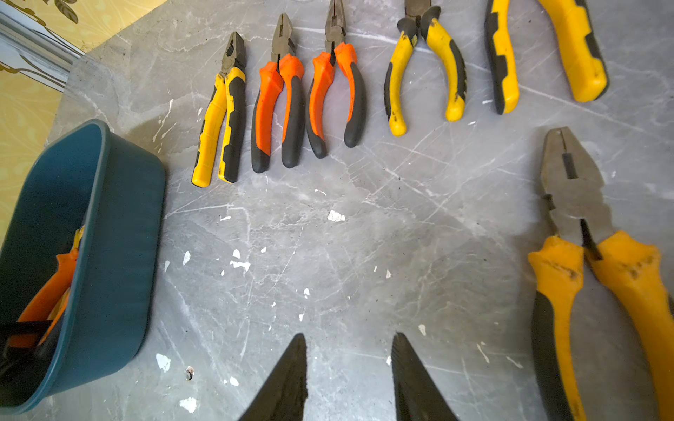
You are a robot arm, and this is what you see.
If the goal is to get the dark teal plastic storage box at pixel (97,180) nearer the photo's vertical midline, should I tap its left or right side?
left
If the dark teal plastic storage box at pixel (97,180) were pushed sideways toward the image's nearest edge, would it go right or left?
left
